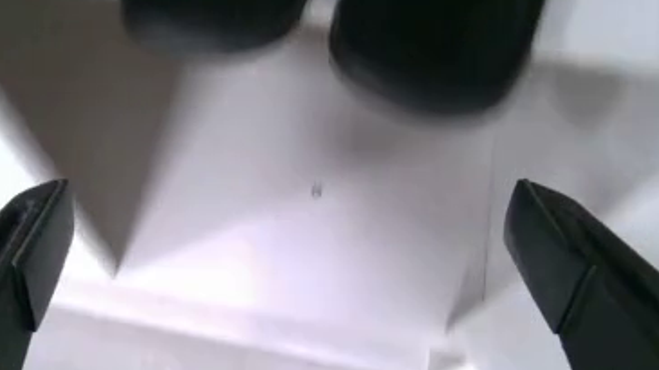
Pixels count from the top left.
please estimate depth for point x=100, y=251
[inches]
16.1

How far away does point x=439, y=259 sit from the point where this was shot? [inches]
16.6

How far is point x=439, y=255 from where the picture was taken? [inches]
16.6

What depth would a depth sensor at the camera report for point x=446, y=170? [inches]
17.4

